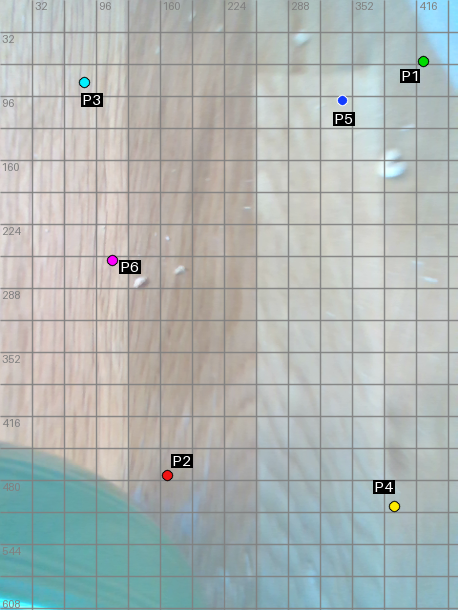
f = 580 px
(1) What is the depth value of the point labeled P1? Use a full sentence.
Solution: Measured from the camera, the point labeled P1 is 23.5 cm away.
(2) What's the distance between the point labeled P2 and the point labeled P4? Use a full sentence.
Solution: The vector from the point labeled P2 to the point labeled P4 has a length of 9.0 cm.
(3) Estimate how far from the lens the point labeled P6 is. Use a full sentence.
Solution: Relative to the camera, the point labeled P6 sits at a depth of 22.2 cm.
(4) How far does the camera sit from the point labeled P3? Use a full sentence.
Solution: The estimated depth of the point labeled P3 from the camera is 22.4 cm.
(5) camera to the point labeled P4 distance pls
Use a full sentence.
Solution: In this image, the depth of the point labeled P4 is roughly 22.8 cm.
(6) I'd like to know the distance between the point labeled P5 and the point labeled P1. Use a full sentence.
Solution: In the real scene, the point labeled P5 and the point labeled P1 are separated by 3.7 cm, point to point.
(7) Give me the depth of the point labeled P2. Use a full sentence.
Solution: The picture puts the point labeled P2 at a depth of 22.1 cm.
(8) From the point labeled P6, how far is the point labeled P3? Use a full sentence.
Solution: The real-world distance between the point labeled P6 and the point labeled P3 is approximately 6.9 cm.
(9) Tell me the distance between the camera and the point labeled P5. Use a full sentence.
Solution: The point labeled P5 has a depth from the camera of 23.2 cm.
